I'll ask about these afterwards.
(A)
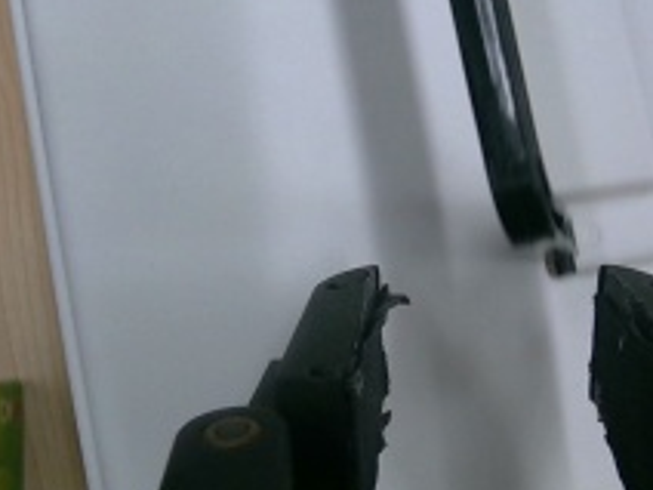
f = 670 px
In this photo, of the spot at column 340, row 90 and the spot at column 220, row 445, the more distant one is the spot at column 340, row 90.
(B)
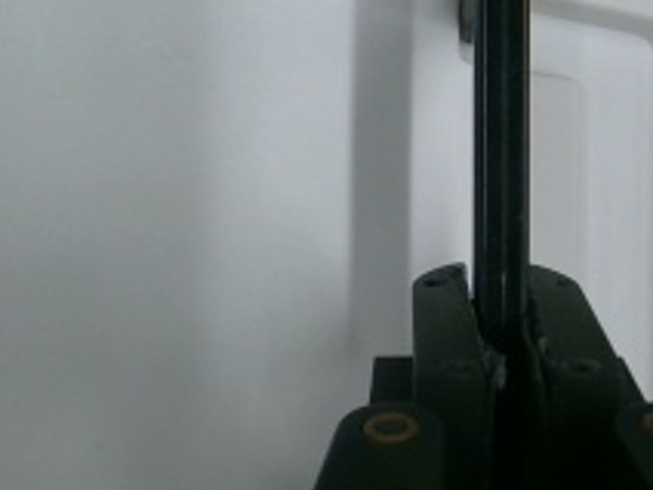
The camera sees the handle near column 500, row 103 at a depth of 9.1 centimeters.
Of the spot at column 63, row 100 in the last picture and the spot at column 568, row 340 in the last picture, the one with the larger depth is the spot at column 63, row 100 in the last picture.
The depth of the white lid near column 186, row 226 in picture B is 16.7 centimeters.
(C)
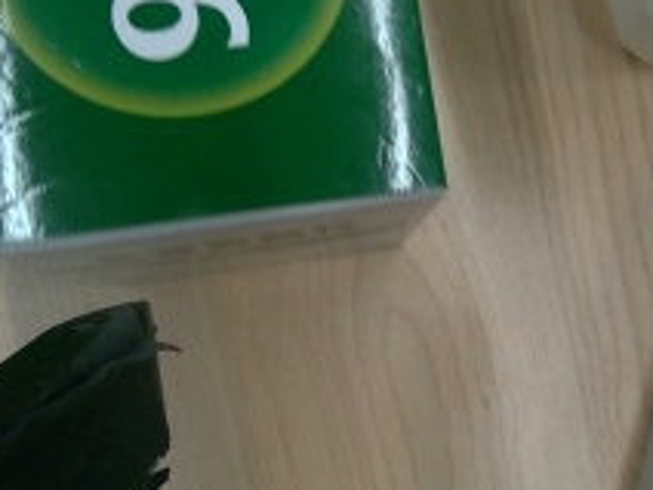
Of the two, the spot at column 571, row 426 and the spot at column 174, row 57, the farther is the spot at column 571, row 426.
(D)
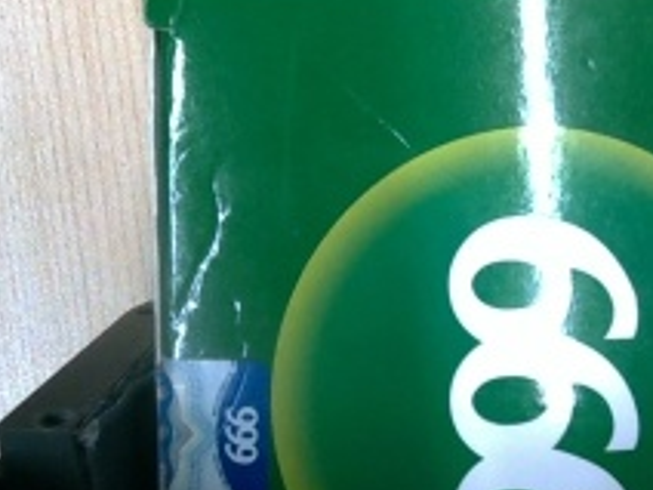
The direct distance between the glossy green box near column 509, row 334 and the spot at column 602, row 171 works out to 1.7 centimeters.
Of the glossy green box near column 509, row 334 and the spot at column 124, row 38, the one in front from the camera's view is the glossy green box near column 509, row 334.
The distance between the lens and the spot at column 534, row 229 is 5.8 centimeters.
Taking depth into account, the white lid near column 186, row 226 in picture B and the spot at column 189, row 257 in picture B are 0.7 centimeters apart.
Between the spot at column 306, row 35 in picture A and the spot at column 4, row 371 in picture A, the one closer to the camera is the spot at column 306, row 35 in picture A.
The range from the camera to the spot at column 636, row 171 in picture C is 18.1 centimeters.
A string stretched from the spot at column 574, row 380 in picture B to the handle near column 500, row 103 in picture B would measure 4.0 centimeters.
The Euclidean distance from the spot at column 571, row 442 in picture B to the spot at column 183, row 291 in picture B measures 11.1 centimeters.
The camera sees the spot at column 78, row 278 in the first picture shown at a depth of 15.0 centimeters.
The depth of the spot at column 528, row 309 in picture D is 5.8 centimeters.
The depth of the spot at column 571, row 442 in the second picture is 7.4 centimeters.
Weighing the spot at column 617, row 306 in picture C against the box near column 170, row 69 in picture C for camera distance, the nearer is the box near column 170, row 69 in picture C.
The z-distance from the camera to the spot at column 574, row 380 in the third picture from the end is 7.4 centimeters.
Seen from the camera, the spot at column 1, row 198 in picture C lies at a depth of 10.6 centimeters.
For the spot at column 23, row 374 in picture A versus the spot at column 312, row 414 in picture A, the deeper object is the spot at column 23, row 374 in picture A.
